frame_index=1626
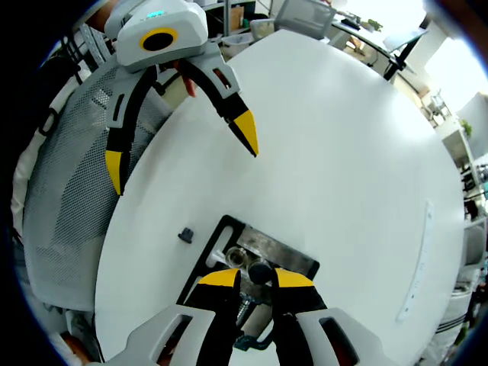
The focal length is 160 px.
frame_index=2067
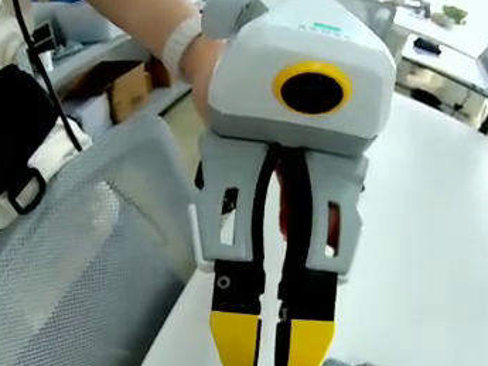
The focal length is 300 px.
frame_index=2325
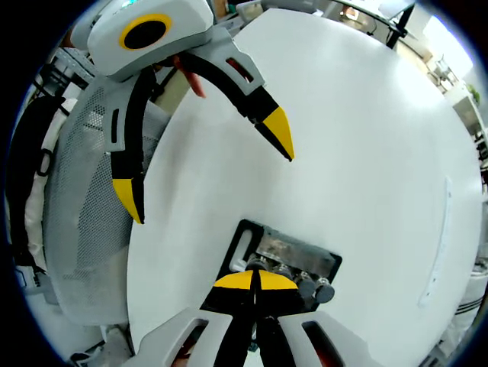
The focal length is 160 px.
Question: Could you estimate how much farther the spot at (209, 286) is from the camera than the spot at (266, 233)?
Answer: It's 33 mm deeper.

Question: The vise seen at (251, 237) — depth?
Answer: Its depth is about 188 mm.

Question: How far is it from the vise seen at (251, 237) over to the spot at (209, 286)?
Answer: About 91 mm, straight-line.

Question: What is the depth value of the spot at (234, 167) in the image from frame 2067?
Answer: I'd estimate 140 mm.

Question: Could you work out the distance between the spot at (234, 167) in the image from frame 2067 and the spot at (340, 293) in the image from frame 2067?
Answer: Roughly 234 mm in a straight line.

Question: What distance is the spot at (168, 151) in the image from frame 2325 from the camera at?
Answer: Roughly 214 mm.

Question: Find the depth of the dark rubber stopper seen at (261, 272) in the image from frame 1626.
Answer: Roughly 118 mm.

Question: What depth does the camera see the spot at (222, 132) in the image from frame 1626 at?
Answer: I'd say 225 mm.

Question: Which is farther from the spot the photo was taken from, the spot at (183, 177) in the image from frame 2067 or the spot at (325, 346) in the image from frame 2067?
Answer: I think the spot at (183, 177) in the image from frame 2067.

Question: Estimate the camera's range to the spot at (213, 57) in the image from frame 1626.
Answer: The spot at (213, 57) in the image from frame 1626 sits about 112 mm away.

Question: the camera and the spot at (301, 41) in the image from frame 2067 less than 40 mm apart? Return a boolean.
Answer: false

